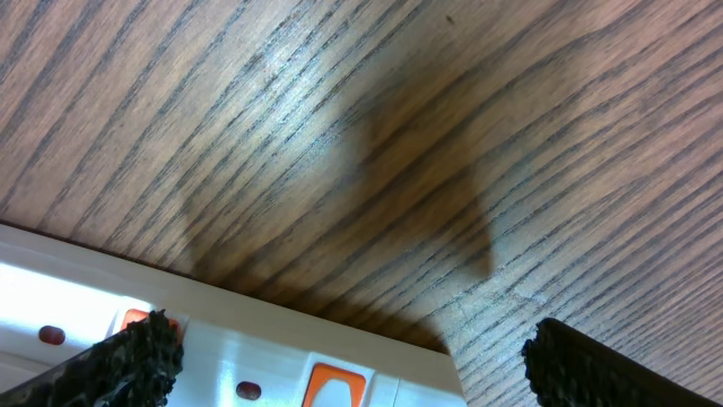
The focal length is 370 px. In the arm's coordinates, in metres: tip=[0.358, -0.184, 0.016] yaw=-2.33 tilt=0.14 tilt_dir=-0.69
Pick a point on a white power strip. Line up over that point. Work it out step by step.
White power strip: at (307, 361)
Spot straight below the gripper: (358, 290)
Error right in the picture: about -0.013 m
Error up in the picture: about -0.011 m
Picture right, in the arm's axes = (cos(yaw), sin(yaw)) = (cos(-2.33), sin(-2.33)) = (-0.688, -0.725)
Picture up, in the arm's axes = (-sin(yaw), cos(yaw)) = (0.725, -0.688)
Move = error right * picture right + error up * picture up = -0.013 * (-0.688, -0.725) + (-0.011) * (0.725, -0.688) = (0.001, 0.017) m
Goal = tip + move = (0.358, -0.184) + (0.001, 0.017) = (0.359, -0.167) m
Distance to move = sqrt(0.001^2 + 0.017^2) = 0.017 m
Lined up before the move (within 0.02 m)? 0.017 < 0.02, so yes
